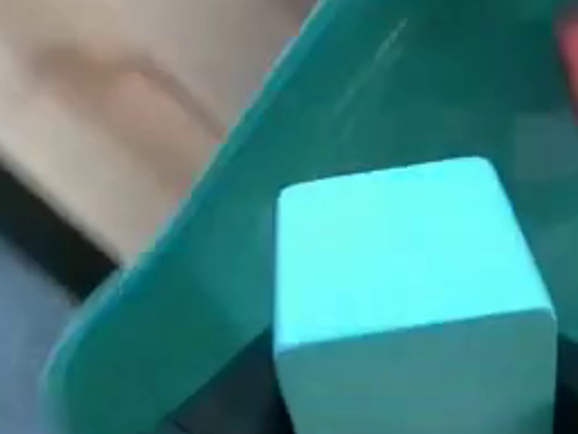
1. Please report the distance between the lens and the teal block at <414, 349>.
7.3 centimeters
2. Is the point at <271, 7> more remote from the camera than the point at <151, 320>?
yes
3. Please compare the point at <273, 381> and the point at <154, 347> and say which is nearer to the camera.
the point at <273, 381>
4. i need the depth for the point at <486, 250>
7.7 centimeters
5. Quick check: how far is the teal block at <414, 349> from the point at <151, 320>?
7.9 centimeters
